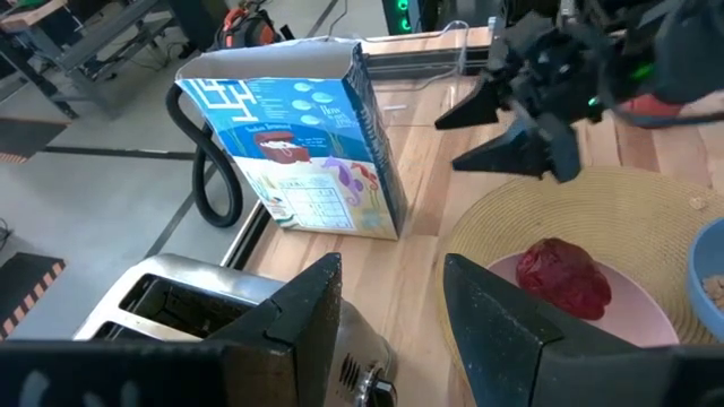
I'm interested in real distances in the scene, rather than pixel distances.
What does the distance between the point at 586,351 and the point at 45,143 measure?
421.1 centimetres

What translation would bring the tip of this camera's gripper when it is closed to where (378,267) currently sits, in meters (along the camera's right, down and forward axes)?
(0.009, 0.065, 0.392)

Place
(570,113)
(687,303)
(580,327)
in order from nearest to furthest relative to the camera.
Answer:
(580,327), (570,113), (687,303)

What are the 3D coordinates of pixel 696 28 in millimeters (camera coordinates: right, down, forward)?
(231, -124, 254)

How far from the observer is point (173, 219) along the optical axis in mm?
2142

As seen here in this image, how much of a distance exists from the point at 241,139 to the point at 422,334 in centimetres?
31.5

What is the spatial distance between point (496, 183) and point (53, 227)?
2.924 m

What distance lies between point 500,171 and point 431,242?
0.182 meters

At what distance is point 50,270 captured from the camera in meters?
2.100

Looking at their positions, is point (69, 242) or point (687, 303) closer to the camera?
point (687, 303)

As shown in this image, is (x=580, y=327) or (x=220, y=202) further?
(x=220, y=202)

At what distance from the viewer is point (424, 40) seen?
32.93 inches

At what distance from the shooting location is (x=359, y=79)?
0.341m

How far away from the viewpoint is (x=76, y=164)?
9.429 ft

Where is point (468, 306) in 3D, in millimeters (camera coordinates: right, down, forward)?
(25, 24, 86)

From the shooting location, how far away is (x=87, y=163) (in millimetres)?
2828

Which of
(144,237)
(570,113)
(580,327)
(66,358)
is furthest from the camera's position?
(144,237)

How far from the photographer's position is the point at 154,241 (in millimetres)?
2057

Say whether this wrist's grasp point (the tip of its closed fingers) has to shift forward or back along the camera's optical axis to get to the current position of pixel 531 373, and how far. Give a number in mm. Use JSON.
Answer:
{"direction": "back", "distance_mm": 47}

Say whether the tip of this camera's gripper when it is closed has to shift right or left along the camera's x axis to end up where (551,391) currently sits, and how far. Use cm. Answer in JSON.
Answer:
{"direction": "right", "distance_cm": 1.9}

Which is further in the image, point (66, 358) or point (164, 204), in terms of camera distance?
point (164, 204)

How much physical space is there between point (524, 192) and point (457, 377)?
10.58 inches

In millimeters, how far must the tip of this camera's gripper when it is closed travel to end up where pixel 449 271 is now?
16

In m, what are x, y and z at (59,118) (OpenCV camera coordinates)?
(-2.849, -0.821, 3.380)

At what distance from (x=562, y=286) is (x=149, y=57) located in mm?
4470

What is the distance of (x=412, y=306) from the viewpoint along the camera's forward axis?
0.453 m

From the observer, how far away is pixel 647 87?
0.928ft
